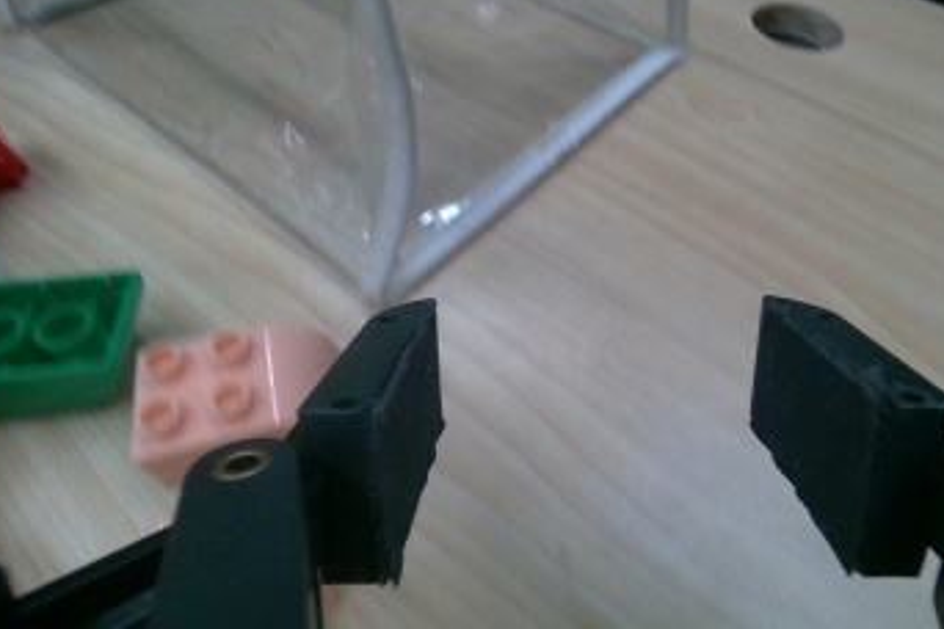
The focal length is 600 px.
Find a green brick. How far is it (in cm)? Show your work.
Location: (48, 340)
Edges: (51, 279), (55, 412)
Apparent size = √((55 - 51)² + (412 - 279)²) = 133 px
True size ≈ 3.6 cm
Depth = focal length × true size / apparent size = 600 × 3.6 / 133 = 16.2 cm
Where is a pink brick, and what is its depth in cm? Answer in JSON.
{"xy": [224, 387], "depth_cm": 15.0}
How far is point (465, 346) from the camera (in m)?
0.19
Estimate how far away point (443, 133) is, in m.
0.25
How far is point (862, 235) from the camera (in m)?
0.23
